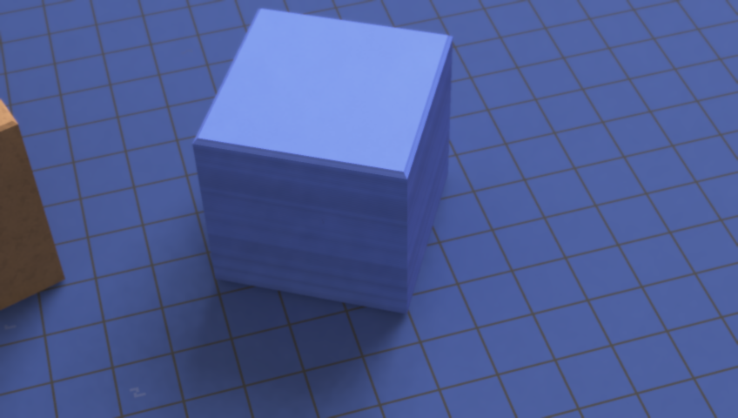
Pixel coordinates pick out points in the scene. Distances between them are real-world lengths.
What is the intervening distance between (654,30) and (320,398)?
0.16m

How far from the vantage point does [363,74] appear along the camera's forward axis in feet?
0.98

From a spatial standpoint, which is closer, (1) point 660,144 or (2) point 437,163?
(2) point 437,163

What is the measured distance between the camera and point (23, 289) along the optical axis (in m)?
0.32

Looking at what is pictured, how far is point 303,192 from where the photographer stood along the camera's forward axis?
289mm

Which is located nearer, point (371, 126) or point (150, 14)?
point (371, 126)

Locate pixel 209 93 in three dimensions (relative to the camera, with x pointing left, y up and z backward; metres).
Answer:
(0.046, 0.033, -0.369)

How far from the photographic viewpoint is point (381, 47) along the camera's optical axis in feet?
1.00

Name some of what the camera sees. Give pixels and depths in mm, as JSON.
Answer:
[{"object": "block", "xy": [327, 158], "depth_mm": 281}]

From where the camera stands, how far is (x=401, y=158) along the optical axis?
0.28 m

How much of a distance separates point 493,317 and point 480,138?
0.205 feet

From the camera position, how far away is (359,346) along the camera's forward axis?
0.31 meters

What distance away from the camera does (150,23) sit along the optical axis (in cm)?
39.2

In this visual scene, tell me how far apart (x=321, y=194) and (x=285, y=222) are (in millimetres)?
15

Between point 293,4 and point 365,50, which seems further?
point 293,4

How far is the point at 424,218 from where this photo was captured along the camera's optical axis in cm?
31.3

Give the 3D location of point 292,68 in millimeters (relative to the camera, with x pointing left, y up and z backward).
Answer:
(18, 33, -301)

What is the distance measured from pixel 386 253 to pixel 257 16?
0.07 metres
